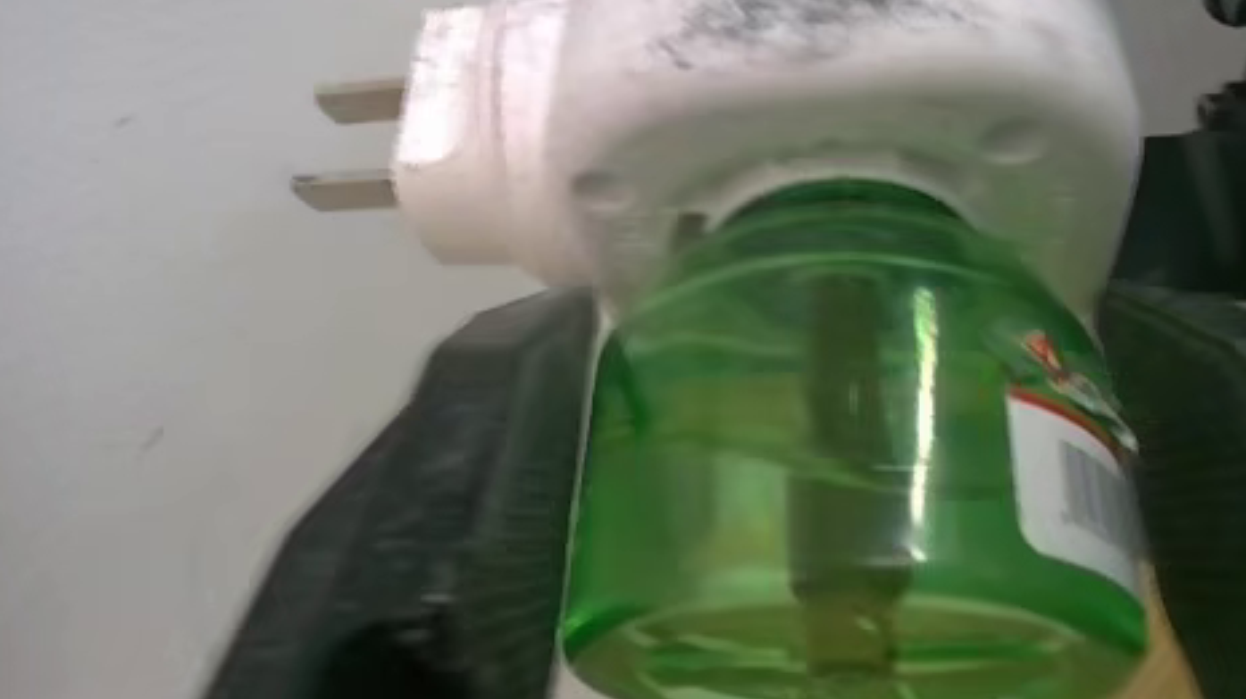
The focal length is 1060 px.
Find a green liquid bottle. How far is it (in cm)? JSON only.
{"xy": [856, 523], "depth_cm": 6.6}
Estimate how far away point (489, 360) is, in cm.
7.9
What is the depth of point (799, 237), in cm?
7.9
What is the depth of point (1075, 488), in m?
0.071
